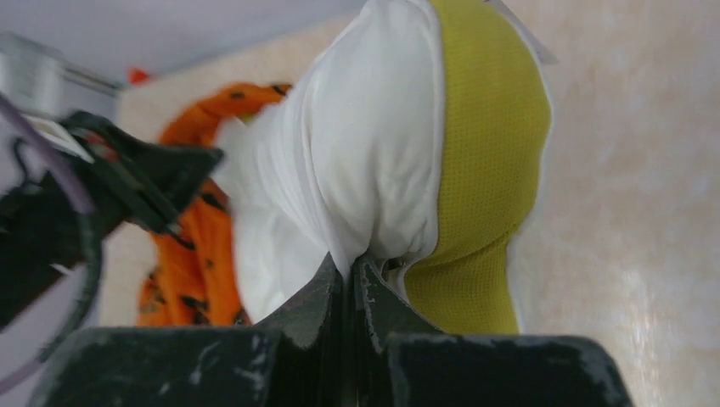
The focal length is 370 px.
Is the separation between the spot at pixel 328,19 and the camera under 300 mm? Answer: no
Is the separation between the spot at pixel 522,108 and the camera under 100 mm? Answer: no
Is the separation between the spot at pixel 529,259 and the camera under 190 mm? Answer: no
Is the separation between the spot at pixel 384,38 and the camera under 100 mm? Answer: no
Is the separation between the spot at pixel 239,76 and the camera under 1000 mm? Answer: yes
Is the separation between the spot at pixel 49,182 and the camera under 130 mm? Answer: no
